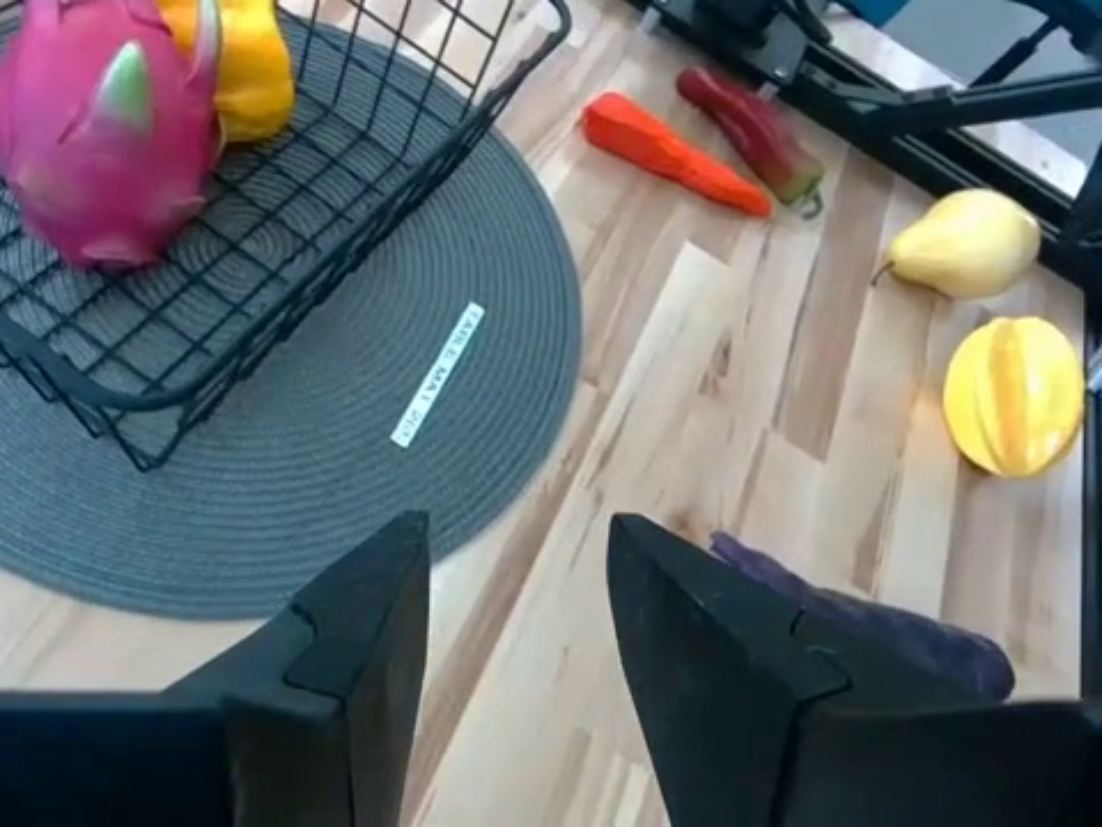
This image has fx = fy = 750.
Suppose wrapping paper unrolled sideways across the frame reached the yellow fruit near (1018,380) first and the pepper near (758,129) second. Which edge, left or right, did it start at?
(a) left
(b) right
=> b
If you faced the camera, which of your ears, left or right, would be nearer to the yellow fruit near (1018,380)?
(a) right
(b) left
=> b
